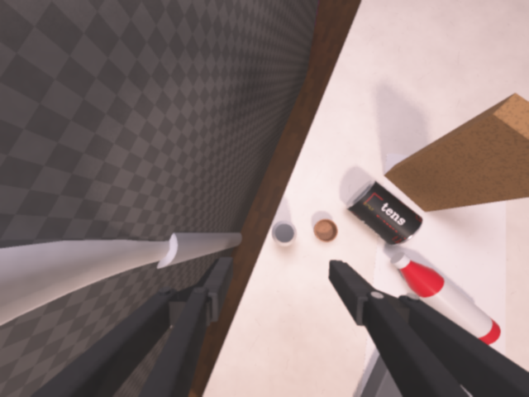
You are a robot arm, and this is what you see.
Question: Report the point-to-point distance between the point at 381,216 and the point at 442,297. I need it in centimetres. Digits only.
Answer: 16.3

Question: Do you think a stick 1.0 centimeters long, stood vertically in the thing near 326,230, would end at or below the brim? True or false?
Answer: true

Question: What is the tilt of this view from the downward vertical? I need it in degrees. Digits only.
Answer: 11

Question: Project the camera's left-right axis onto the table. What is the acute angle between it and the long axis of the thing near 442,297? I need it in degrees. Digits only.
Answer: 44

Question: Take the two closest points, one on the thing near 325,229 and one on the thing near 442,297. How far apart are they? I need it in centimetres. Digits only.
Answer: 10.8

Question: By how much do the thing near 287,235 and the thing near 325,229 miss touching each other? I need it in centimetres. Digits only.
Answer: 3.9

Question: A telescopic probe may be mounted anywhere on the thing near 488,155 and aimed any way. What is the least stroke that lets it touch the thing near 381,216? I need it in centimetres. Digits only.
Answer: 3.8

